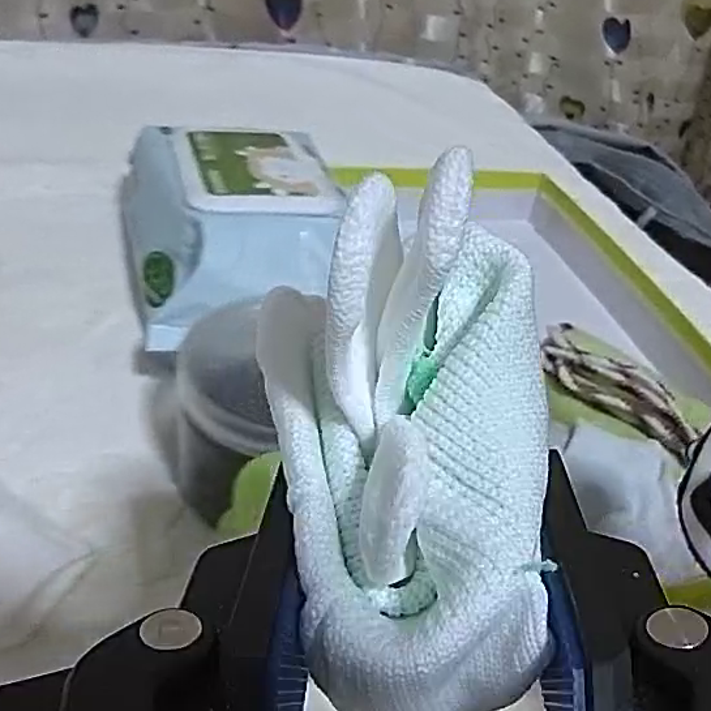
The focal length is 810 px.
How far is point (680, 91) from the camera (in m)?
1.102
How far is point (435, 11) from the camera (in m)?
0.886
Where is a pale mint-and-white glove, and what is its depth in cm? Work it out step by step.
Pixel: (405, 390)
Opposite edges: (284, 467), (547, 427)
Span in pixels = √((547 - 284)² + (467 - 427)²) = 266 px
Real span ≈ 3.3 cm
Depth = focal length × real span / span in pixels = 810 × 3.3 / 266 = 10.0 cm
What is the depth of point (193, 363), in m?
0.247
